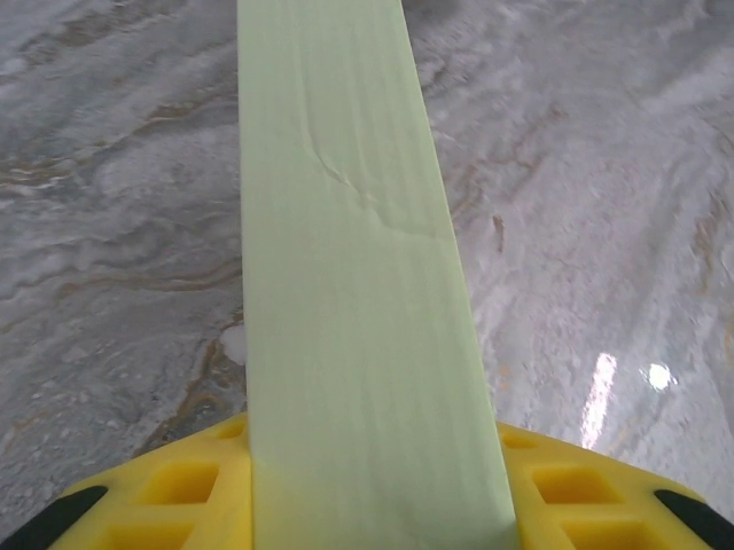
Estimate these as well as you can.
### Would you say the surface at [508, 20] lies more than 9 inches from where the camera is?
yes

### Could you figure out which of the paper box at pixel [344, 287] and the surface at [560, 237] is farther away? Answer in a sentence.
The surface at [560, 237], it's more distant.

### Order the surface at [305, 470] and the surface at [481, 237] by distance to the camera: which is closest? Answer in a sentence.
The nearer one is the surface at [305, 470].

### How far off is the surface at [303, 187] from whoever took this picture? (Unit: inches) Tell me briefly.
3.3 inches.

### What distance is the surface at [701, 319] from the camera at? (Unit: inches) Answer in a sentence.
I'd say 9.4 inches.

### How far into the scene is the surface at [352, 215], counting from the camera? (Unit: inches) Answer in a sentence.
The depth is 3.2 inches.

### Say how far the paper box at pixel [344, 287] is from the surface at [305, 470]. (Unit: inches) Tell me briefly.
1.2 inches

